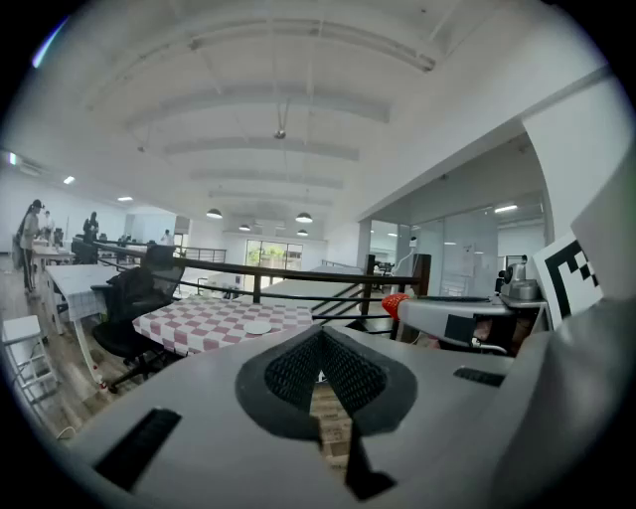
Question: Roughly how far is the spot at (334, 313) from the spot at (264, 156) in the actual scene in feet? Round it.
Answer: 14

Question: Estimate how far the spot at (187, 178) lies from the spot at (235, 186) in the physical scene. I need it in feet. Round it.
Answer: 6

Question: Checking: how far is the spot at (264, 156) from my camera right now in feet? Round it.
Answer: 11

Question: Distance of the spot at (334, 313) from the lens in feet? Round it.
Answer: 9

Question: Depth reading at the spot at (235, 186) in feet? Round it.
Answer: 15

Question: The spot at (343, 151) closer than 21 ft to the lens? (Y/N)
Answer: Y

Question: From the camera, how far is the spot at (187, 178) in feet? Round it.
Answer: 12

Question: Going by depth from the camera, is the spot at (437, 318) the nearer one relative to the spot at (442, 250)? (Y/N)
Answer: Y

